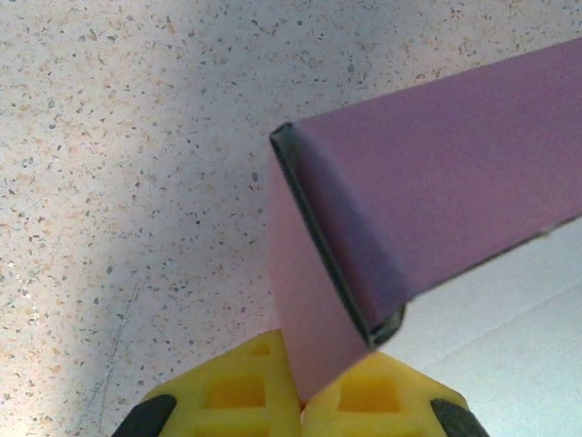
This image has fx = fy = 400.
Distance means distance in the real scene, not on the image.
distance the spot at pixel x=105, y=26 and the spot at pixel x=51, y=323

16.3cm

Please estimate how far the spot at pixel x=193, y=62 lies from the spot at pixel x=164, y=189.

7.2cm

Range to the spot at pixel x=481, y=86?

6.8cm

